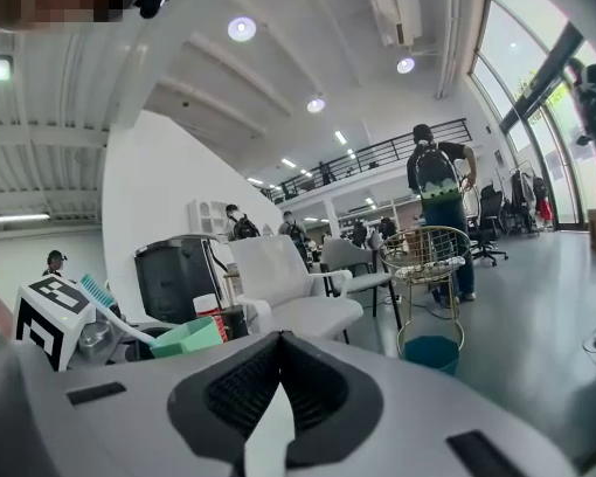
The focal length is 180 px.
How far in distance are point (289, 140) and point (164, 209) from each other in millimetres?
5360

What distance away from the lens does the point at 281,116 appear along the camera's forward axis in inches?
217.59

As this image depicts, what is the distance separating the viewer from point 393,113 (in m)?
4.662

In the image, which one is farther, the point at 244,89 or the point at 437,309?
the point at 244,89

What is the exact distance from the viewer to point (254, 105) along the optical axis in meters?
4.927

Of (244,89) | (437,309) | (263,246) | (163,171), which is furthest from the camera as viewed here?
(244,89)

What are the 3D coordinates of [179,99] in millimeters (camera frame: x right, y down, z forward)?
(-3172, -3878, 3528)

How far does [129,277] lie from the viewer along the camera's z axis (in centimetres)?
107.2

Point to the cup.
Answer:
(188,337)

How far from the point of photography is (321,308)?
0.863m

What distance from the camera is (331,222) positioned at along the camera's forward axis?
5.812m

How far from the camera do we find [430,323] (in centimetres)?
110.2

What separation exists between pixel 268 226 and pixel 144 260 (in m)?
3.113

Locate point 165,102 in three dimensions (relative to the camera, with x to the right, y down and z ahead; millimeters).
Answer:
(-3531, -3797, 3373)

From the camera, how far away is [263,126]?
18.651 feet

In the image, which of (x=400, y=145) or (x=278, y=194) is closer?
(x=400, y=145)

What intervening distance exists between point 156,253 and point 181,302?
43.1 cm

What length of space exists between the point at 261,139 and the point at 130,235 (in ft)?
19.639
